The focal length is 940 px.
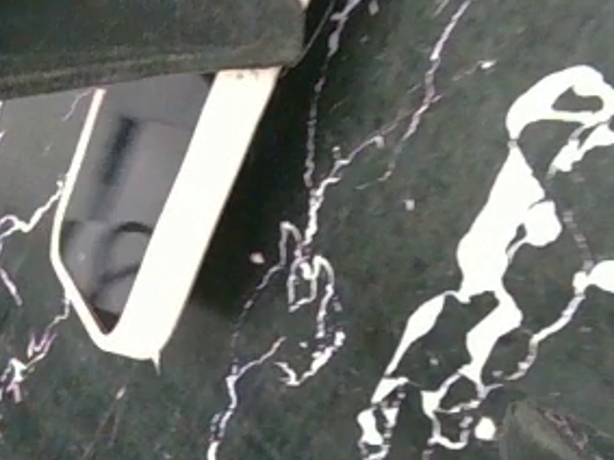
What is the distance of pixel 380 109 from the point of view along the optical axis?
21.4cm

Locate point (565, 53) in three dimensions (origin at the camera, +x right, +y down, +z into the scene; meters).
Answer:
(0.051, -0.034, 0.190)

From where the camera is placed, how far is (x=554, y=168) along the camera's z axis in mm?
189

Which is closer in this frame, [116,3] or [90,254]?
[116,3]

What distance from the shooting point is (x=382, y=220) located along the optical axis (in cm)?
21.2

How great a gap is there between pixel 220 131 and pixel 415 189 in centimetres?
4.5

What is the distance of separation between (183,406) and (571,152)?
4.68 inches

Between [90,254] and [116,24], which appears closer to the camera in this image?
[116,24]

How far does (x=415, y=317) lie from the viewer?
205 millimetres

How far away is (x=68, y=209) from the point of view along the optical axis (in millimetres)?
243

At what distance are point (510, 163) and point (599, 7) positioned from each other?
0.111 ft

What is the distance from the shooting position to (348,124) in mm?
219

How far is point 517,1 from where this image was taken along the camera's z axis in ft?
0.65

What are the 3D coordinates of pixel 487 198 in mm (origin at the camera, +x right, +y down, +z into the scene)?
(37, -6, 197)

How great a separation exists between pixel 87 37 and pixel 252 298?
87 millimetres

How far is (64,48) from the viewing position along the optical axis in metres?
0.17

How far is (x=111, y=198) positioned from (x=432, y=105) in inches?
2.99

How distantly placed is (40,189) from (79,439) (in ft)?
0.25

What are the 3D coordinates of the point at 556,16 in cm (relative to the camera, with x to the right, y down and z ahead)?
(4.9, -4.2, 19.1)

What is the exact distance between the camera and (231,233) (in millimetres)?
238
